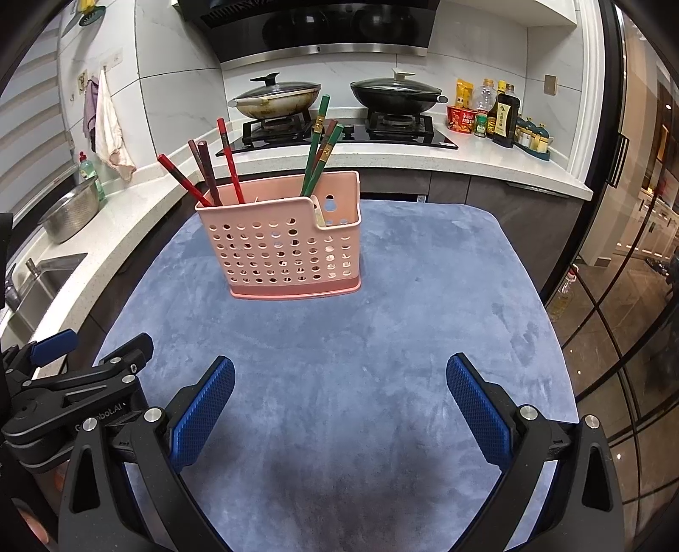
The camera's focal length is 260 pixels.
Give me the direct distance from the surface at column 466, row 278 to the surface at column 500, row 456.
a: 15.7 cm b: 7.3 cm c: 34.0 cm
c: 34.0 cm
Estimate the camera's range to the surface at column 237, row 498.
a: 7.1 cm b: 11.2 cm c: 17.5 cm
c: 17.5 cm
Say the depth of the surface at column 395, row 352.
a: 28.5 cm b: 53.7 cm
a: 28.5 cm
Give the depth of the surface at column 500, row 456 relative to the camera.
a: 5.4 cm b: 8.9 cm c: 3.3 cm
a: 5.4 cm
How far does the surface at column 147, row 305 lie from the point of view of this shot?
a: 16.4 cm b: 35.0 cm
b: 35.0 cm
